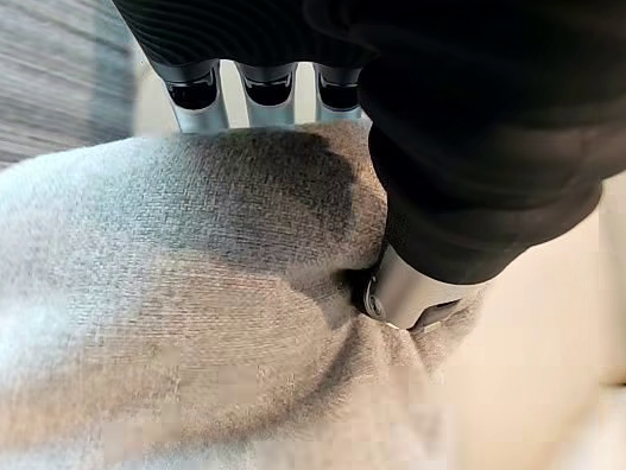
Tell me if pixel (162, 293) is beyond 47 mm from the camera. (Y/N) Y
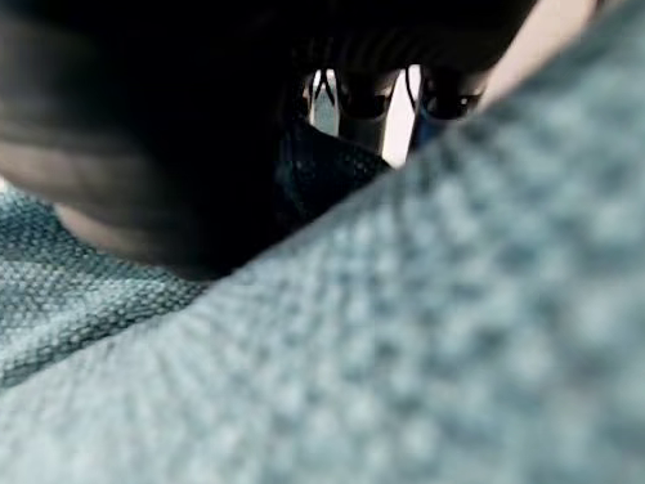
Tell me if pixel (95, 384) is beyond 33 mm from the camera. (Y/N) Y
